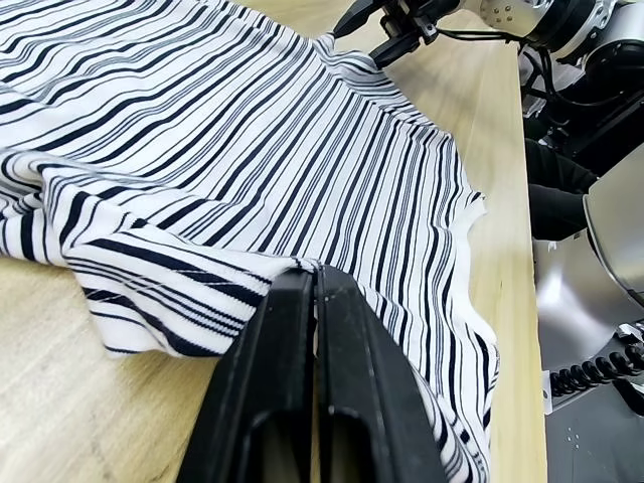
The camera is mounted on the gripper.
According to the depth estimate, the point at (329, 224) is 18.7 centimetres from the camera.
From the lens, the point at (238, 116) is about 20.6 centimetres away.
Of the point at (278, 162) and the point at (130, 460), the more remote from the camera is the point at (278, 162).
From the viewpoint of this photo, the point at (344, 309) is 7.0 centimetres away.
